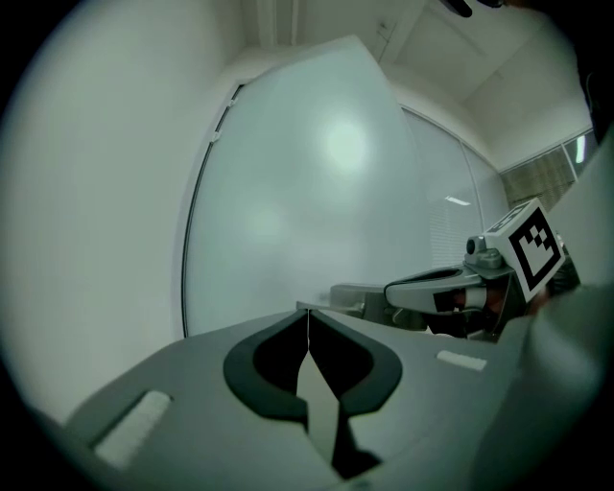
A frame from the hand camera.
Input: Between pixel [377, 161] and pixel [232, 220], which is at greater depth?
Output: pixel [377, 161]
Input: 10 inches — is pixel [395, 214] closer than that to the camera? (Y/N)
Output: N
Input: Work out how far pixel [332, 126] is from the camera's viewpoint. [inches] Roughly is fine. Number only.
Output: 26
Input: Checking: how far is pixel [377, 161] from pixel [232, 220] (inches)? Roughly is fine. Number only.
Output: 31
